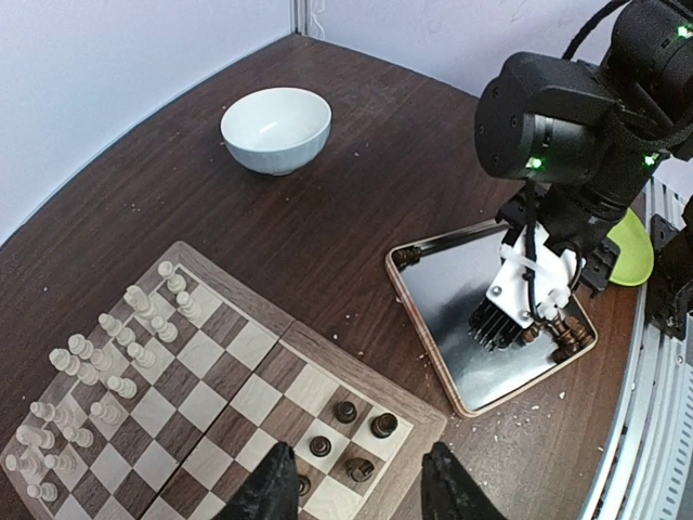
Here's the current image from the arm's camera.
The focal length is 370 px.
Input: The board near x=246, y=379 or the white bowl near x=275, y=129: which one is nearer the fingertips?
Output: The board.
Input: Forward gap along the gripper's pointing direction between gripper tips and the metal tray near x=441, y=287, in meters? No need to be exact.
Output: 0.24 m.
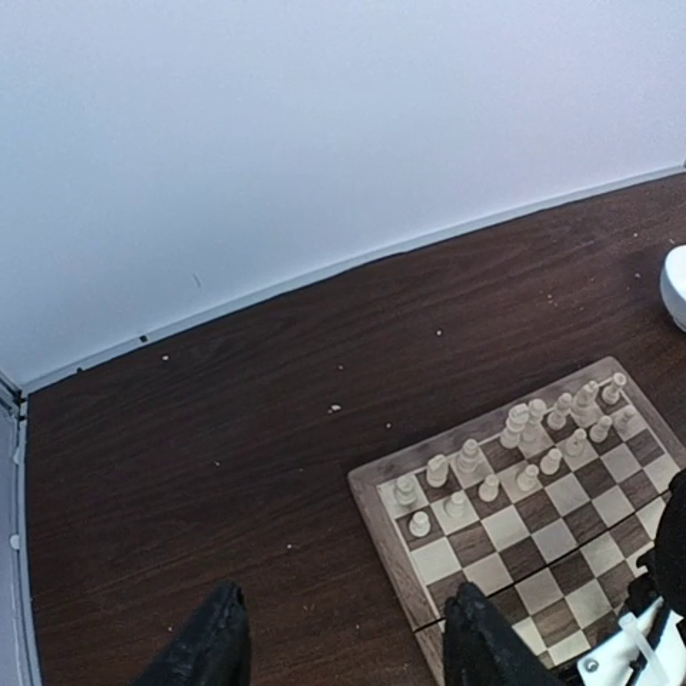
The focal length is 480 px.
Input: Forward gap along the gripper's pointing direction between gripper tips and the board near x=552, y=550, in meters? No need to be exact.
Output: 0.18 m.
